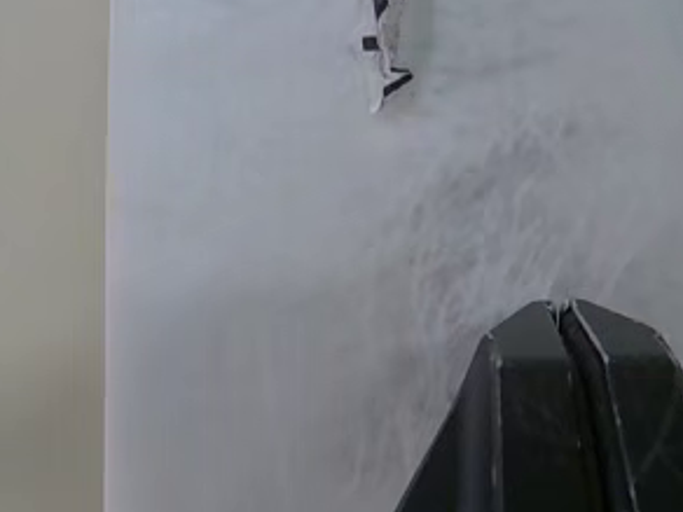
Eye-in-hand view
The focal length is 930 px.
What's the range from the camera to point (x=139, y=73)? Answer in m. 0.121
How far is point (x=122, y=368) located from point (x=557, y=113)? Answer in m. 0.058
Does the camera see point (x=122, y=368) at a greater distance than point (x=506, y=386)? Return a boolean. True
